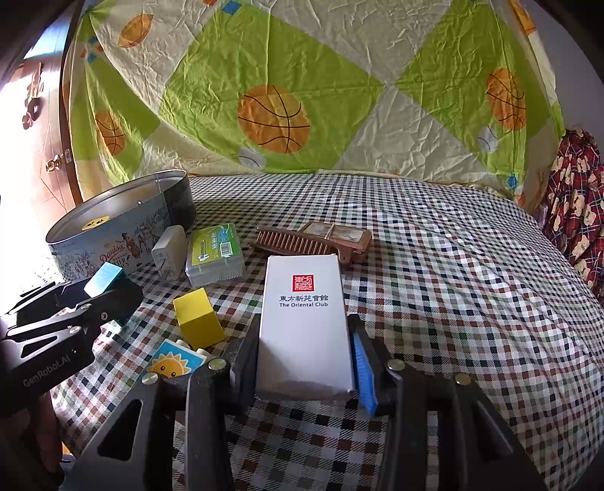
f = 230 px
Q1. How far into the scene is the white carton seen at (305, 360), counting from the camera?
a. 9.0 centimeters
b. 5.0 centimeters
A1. a

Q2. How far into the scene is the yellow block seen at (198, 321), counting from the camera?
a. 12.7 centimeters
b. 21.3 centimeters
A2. a

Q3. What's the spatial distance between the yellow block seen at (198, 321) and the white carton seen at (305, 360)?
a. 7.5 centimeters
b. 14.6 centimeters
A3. a

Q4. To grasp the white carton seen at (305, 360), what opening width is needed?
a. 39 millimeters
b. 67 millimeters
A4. a

